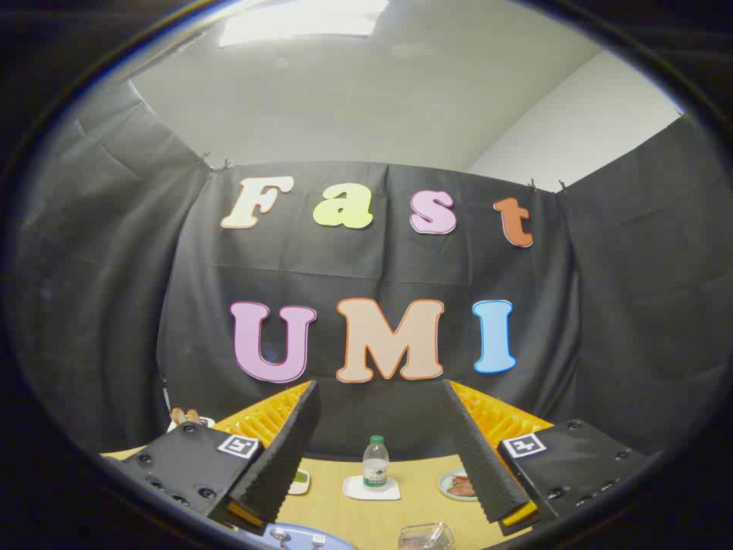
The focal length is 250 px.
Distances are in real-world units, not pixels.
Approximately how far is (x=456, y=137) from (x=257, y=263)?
2.061 m

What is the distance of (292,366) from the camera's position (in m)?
0.728

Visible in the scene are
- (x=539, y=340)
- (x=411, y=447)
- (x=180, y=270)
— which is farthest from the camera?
(x=180, y=270)

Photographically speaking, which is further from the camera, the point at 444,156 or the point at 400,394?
the point at 444,156

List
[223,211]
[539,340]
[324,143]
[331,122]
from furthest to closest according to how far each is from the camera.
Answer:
1. [324,143]
2. [331,122]
3. [223,211]
4. [539,340]

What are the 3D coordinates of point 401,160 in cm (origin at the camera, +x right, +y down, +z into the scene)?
(31.4, -127.9, 218.7)

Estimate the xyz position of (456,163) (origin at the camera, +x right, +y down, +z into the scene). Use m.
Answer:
(0.871, -1.306, 2.167)

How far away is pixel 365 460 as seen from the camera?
16.61 inches

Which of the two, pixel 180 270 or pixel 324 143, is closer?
pixel 180 270

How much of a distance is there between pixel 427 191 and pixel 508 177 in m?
1.153

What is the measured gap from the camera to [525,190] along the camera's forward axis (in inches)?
40.34

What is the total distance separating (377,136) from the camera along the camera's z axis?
1868 millimetres

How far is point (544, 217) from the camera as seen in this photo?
0.951 metres

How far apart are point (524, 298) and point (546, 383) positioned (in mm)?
396

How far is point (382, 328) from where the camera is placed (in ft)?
2.555

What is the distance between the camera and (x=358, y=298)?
2.656 feet

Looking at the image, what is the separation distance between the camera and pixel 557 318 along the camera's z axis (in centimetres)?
73.6

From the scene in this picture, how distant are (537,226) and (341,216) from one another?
0.868 metres

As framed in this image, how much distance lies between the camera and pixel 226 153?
1.824 meters

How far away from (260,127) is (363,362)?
215.5 centimetres

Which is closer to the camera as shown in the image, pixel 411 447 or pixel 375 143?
pixel 411 447

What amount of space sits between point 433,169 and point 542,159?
93.0 cm

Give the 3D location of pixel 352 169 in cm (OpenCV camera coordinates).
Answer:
(-7.0, -53.1, 100.6)
